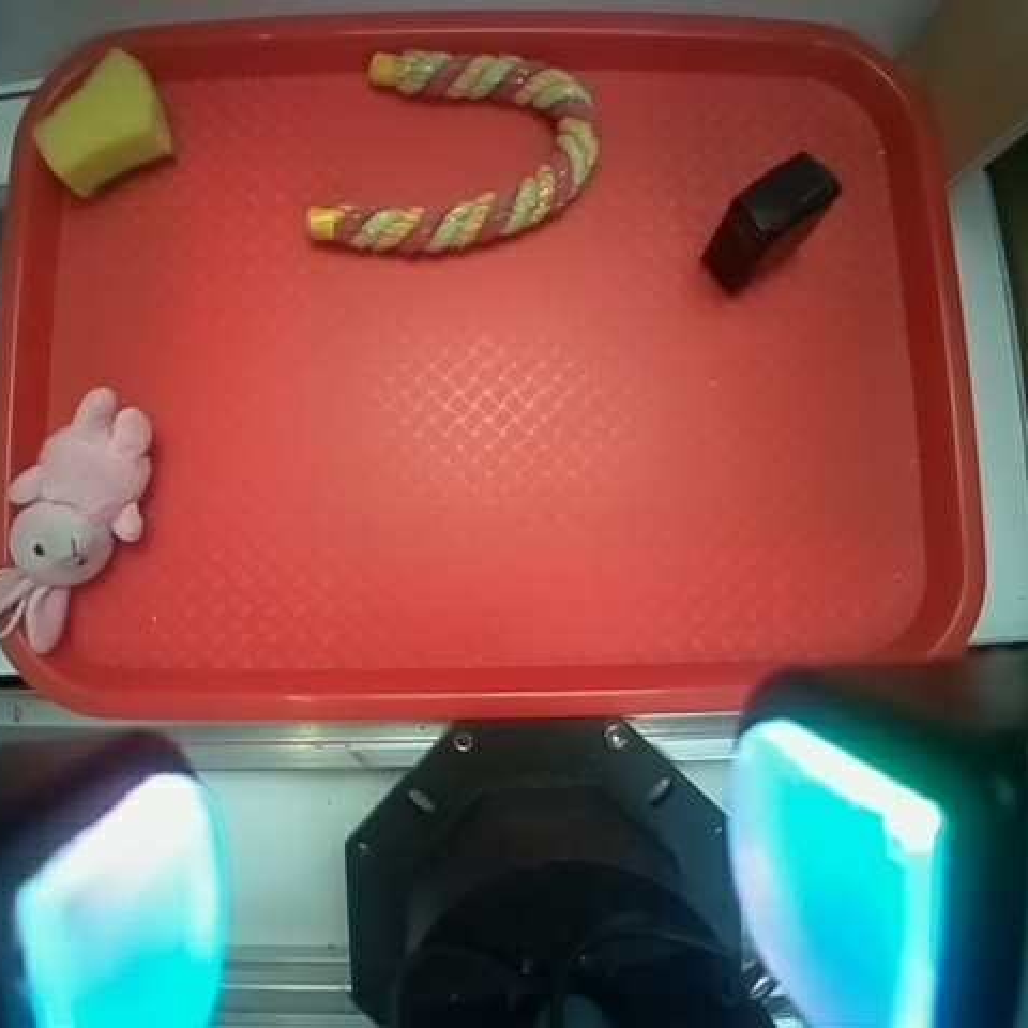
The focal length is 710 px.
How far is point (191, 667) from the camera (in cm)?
29.1
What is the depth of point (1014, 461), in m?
0.310
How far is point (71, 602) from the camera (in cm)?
29.1
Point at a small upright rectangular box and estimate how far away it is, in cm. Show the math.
Location: (772, 221)
Edge pixels: (713, 275), (822, 166)
Size in the image = sqrt((822 - 713)^2 + (275 - 166)^2) = 154 px
Real size: about 5.8 cm
Depth = focal length * real size / size in the image = 710 * 5.8 / 154 = 26.7 cm
